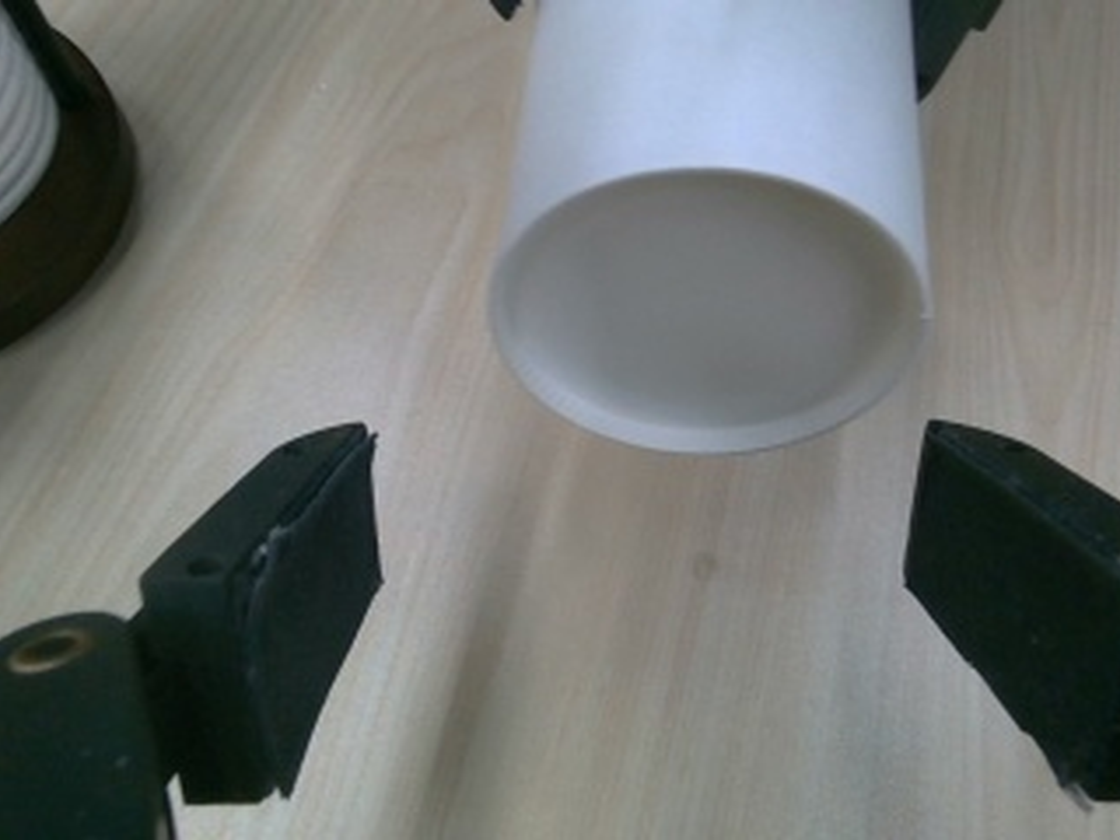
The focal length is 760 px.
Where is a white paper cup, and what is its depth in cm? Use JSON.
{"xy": [712, 292], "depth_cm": 9.5}
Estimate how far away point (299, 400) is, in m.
0.171
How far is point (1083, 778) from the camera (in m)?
0.071
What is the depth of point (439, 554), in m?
0.161
